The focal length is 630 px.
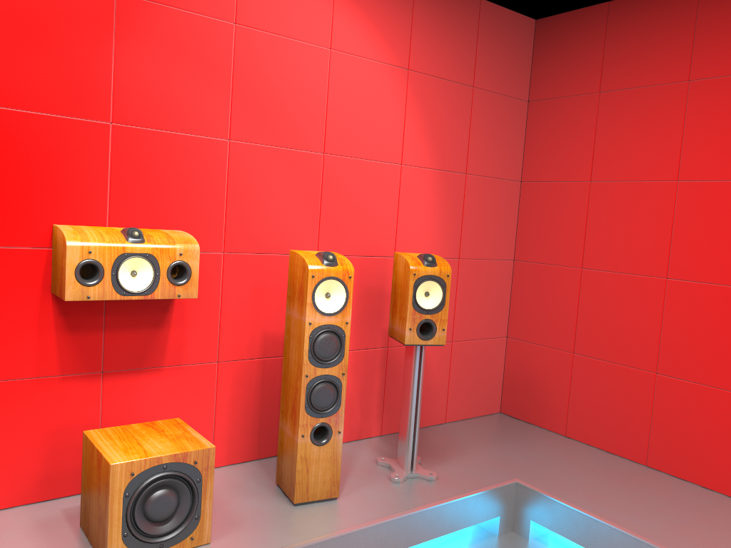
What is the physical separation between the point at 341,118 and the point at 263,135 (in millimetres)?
451

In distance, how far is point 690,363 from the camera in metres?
3.16

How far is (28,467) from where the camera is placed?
96.2 inches

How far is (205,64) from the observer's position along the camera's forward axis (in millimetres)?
2690

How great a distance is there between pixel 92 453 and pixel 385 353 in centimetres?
168

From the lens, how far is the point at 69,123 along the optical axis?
2398 mm

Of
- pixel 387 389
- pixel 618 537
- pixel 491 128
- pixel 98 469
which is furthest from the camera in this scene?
pixel 491 128

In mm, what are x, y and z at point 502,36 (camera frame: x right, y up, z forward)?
(812, 1414, 3760)

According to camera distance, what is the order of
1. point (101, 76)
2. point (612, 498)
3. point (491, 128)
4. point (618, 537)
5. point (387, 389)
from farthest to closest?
point (491, 128) → point (387, 389) → point (612, 498) → point (618, 537) → point (101, 76)

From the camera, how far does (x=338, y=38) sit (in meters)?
3.07

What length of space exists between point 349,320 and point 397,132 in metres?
1.22

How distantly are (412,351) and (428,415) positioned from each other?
93cm

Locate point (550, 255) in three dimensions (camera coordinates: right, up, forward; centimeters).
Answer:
(112, 11, 383)

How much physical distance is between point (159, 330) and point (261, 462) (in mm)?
838

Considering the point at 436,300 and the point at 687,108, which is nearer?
the point at 436,300

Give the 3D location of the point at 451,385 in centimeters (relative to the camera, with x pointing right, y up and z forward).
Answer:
(52, -68, 383)

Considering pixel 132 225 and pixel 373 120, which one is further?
pixel 373 120

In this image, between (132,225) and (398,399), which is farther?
(398,399)

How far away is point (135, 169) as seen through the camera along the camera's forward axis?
2.56m

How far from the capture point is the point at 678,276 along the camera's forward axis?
3.21 metres

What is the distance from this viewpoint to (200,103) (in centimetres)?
270

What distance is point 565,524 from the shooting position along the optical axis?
2.81m

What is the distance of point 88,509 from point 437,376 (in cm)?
208
